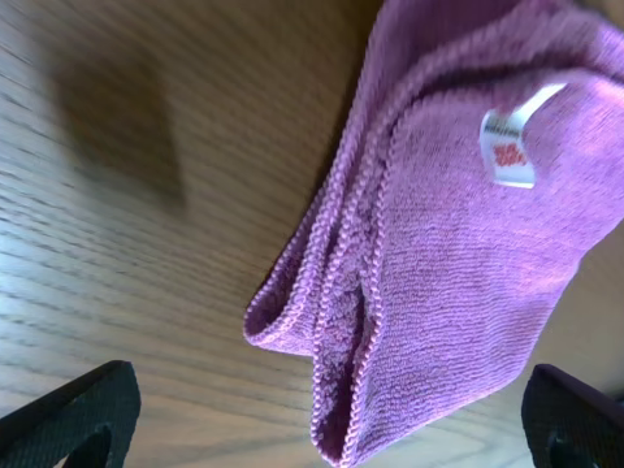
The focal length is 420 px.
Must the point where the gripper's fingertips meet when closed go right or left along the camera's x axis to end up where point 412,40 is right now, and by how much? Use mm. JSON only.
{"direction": "right", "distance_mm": 27}

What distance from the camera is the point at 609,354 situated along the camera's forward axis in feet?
1.11

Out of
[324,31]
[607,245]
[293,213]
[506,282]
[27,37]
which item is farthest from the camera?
[607,245]

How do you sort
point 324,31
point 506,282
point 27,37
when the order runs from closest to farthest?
point 27,37 < point 324,31 < point 506,282

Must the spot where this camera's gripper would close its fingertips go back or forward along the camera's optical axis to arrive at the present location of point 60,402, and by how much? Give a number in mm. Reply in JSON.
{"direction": "back", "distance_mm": 22}

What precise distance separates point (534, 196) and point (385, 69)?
91 mm

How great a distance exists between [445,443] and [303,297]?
0.23m

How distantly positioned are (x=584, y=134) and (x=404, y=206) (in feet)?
0.28

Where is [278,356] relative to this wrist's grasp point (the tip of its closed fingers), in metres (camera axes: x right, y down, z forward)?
(-0.016, 0.018, 0.084)

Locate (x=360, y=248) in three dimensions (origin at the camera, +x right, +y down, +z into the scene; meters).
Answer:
(0.015, 0.005, 0.131)

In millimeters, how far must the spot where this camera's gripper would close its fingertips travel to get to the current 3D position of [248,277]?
64

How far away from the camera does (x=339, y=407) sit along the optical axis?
0.455ft

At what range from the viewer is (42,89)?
0.10 m

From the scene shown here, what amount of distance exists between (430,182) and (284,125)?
0.05m

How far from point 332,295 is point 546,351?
225 millimetres

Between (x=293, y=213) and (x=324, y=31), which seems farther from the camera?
(x=293, y=213)

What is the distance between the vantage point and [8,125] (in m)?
0.10

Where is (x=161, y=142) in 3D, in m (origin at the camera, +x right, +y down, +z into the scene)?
(-0.040, -0.025, 0.115)

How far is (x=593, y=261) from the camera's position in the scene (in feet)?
0.81

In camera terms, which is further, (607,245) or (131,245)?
(607,245)

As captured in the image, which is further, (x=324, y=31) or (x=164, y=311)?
(x=164, y=311)

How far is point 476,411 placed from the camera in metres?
0.29

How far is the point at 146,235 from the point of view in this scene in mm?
127

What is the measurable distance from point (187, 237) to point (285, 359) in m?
0.08

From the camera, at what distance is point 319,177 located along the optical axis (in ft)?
0.46

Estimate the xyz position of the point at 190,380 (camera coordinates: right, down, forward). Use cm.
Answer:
(-4.7, 5.7, 16.6)

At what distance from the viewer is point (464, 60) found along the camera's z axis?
5.00 inches
